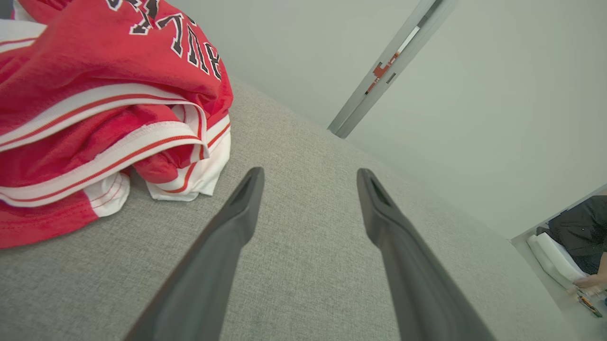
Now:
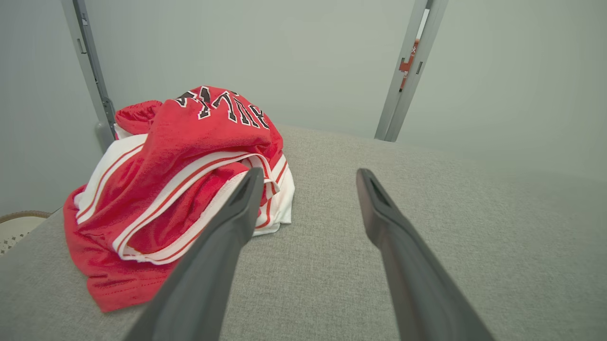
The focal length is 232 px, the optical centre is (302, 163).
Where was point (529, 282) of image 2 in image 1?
hidden
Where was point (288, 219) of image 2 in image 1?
[210, 191]
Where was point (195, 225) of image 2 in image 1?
[84, 167]
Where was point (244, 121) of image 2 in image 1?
[192, 59]
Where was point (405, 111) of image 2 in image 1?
[363, 114]
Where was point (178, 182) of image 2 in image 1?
[73, 106]
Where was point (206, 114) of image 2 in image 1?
[142, 32]
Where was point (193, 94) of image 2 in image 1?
[137, 1]
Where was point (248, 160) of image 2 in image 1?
[182, 108]
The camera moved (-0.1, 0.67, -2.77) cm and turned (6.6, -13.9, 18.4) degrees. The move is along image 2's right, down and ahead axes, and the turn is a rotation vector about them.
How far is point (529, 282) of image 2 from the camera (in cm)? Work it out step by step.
In image 1: hidden, so can't triangulate
Estimated depth ≈ 21.7 cm
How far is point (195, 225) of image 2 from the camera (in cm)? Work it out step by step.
In image 1: (84, 167)
Lens distortion: too large to triangulate
Estimated depth ≈ 20.9 cm
